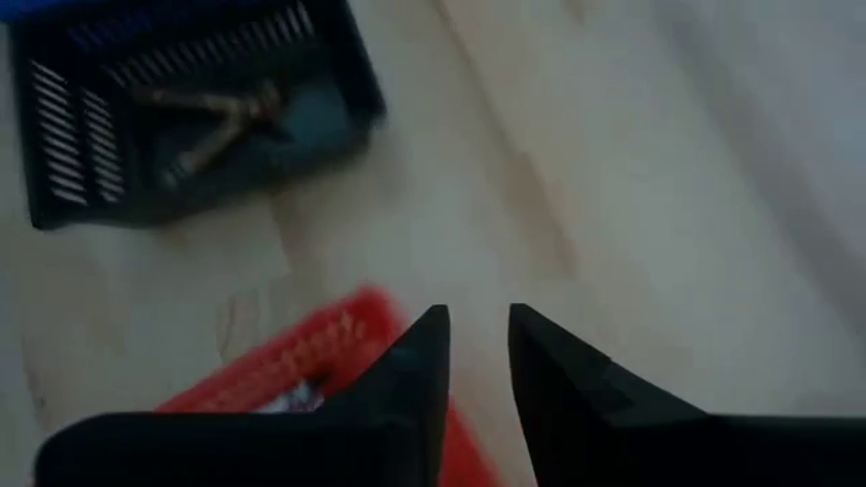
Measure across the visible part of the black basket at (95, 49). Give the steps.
Actual span ~ 15.8 cm
Edge pixels: (20, 122), (380, 91)
Span in pixels = sqrt((380 - 20)**2 + (122 - 91)**2) = 361 px
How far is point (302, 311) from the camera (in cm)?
22.2
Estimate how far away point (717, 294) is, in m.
0.225
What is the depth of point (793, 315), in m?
0.223
